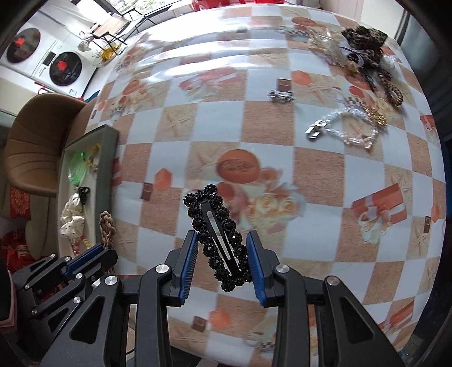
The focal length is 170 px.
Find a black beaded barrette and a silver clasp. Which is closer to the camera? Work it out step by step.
Black beaded barrette: at (212, 223), depth ~ 12.4 cm
Silver clasp: at (319, 124), depth ~ 17.8 cm
Depths: 12.4 < 17.8
Closer to the camera: black beaded barrette
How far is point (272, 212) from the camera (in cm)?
18.7
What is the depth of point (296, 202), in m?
0.181
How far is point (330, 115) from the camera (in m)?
0.176
